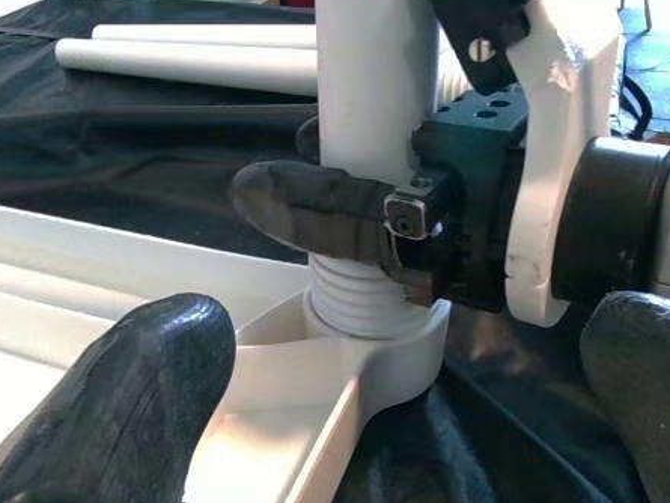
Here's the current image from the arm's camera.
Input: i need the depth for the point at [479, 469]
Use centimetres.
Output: 20.0 cm.
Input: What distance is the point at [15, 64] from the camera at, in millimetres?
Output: 656 mm.
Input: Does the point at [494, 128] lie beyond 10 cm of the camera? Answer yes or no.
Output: Yes.
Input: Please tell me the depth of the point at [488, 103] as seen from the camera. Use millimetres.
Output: 170 mm.
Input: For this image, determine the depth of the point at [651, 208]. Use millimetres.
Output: 137 mm.
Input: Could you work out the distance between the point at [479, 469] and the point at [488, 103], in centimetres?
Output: 11.8 cm.
